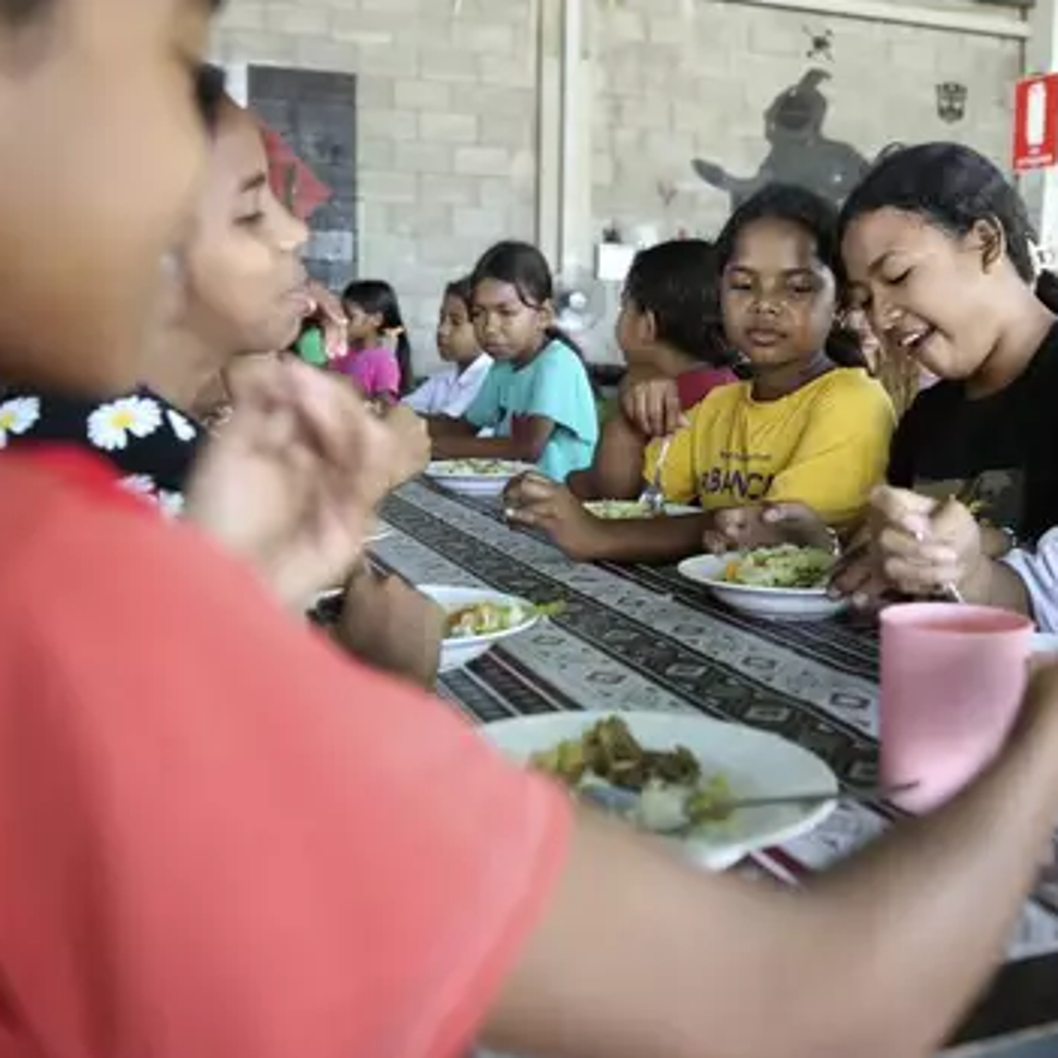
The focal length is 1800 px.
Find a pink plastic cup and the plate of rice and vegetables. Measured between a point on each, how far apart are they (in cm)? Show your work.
Pink plastic cup: pixel (947, 694), depth ≈ 110.1 cm
Plate of rice and vegetables: pixel (679, 776), depth ≈ 109.9 cm
Difference across the image ≈ 17.2 cm
Depth difference = 110.1 − 109.9 = 0.2 cm
Total distance = √(difference across the image² + depth difference²) = √(17.2² + 0.2²) = 17.2 cm
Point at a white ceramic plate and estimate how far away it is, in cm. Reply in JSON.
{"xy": [715, 758], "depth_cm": 114.7}
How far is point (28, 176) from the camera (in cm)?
71.1
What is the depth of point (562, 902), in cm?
67.8
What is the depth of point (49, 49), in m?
0.70
